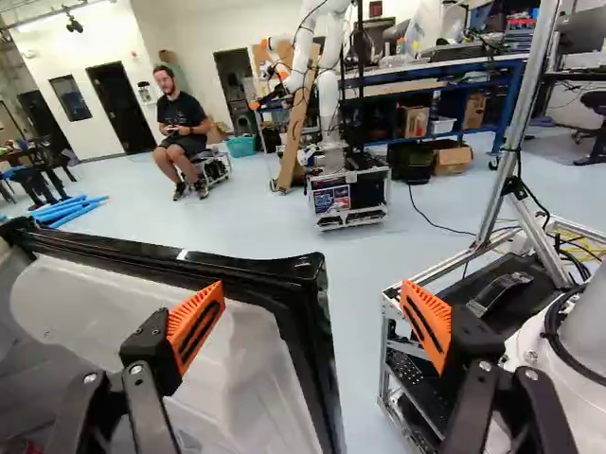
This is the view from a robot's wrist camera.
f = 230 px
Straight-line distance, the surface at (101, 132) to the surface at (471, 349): eight hundred sixty-eight centimetres.
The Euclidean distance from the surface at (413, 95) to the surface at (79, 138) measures eight hundred thirty-five centimetres.
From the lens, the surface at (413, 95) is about two hundred fourteen centimetres away.
